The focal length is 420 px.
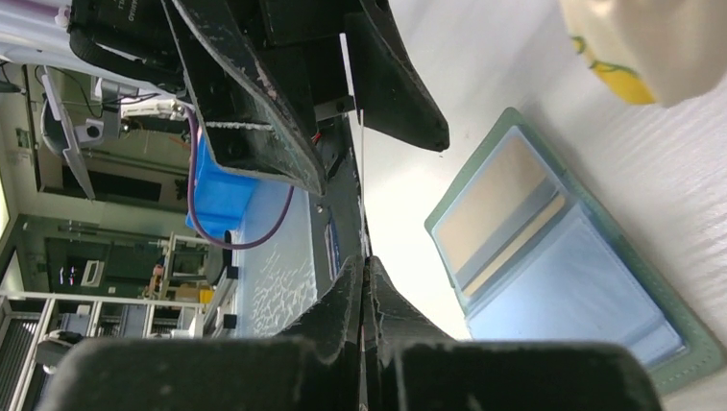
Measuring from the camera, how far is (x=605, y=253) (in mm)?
176

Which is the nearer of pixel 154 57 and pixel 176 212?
pixel 154 57

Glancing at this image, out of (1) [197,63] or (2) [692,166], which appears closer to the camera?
(2) [692,166]

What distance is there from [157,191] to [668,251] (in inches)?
208.88

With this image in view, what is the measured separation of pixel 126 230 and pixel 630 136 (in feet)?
17.54

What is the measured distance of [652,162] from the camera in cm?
17.3

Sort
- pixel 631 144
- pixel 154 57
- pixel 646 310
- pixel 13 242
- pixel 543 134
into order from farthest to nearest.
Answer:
pixel 13 242, pixel 154 57, pixel 543 134, pixel 631 144, pixel 646 310

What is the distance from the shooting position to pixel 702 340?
0.14 m

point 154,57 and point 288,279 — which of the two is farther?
point 288,279

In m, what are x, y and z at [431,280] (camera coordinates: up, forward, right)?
(-0.053, 0.291, 0.048)

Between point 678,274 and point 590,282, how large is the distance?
0.03 m

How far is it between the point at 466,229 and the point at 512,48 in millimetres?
118

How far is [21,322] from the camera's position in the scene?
316.1cm

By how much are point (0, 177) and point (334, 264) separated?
5.27 m

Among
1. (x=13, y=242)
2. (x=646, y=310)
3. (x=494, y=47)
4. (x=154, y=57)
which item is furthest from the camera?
(x=13, y=242)

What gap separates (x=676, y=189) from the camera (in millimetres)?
162

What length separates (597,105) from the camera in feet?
0.66

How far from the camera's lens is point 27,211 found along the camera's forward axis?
14.195 ft

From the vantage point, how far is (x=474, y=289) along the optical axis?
0.24 metres

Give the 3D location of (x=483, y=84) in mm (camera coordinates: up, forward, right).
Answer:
(82, 280, 81)

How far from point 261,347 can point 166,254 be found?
5024 mm

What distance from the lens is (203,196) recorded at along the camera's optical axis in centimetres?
86.6

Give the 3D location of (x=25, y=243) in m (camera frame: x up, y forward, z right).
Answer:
(-0.400, 4.342, -3.542)
